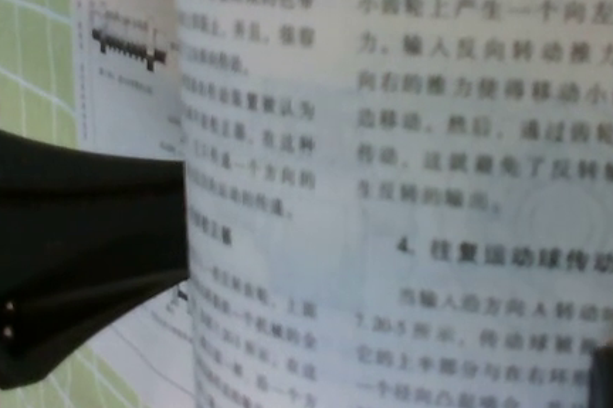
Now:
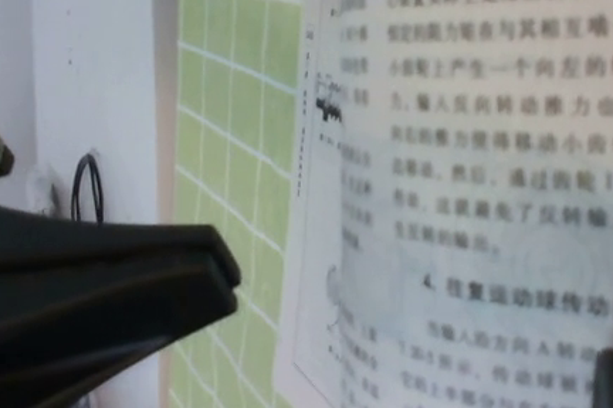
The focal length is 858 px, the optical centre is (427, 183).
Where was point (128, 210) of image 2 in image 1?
out of view
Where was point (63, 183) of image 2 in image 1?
out of view
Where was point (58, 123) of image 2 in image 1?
out of view
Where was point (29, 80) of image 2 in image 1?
out of view
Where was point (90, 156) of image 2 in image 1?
out of view
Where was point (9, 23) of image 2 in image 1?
out of view
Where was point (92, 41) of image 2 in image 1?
out of view
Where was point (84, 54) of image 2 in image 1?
out of view
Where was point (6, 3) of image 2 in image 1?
out of view
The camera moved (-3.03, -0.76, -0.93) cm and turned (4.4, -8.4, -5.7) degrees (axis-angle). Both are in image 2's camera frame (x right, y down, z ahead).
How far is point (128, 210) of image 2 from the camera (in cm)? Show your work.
Match in image 1: out of view, so can't triangulate
Estimated depth ≈ 67.4 cm
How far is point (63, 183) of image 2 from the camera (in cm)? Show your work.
Match in image 1: out of view, so can't triangulate
Estimated depth ≈ 91.3 cm
